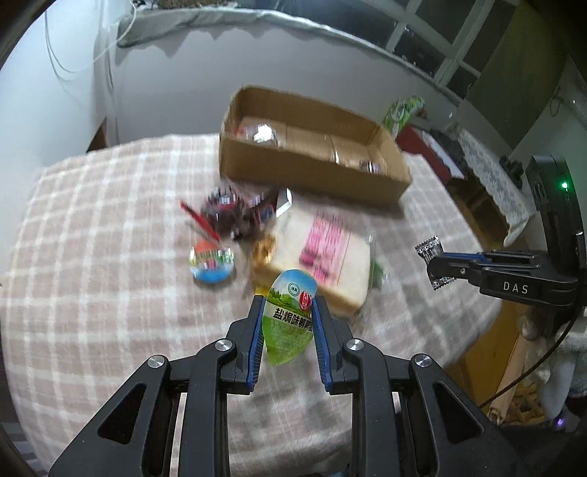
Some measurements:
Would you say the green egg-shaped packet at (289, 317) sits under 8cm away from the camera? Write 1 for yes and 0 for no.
0
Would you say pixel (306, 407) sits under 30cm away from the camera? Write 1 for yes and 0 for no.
1
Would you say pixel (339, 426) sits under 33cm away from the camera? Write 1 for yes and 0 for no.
1
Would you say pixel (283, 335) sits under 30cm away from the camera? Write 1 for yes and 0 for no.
1
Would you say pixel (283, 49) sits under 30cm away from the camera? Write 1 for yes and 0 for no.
0
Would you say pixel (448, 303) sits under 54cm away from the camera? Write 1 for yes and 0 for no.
1
